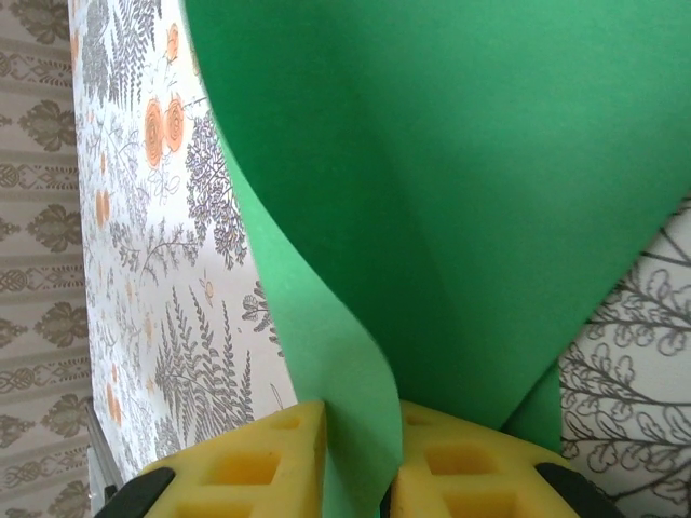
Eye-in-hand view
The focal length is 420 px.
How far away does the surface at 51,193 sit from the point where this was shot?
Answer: 582 mm, roughly.
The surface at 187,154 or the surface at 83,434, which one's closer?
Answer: The nearer one is the surface at 187,154.
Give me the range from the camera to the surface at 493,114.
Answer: It's roughly 73 mm from the lens.
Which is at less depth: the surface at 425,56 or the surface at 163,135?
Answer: Going with the surface at 425,56.
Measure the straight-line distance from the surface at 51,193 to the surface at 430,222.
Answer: They're about 663 mm apart.
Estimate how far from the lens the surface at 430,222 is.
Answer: 86 mm, roughly.
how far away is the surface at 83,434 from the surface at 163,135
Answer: Estimated: 610 mm.
